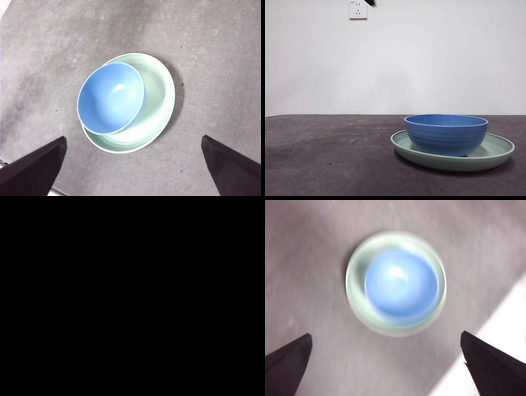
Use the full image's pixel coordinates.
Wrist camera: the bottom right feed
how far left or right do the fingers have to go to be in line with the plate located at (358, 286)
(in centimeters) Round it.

Maybe 6 centimeters left.

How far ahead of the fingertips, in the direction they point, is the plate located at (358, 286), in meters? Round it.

Roughly 0.26 meters ahead of the tips.

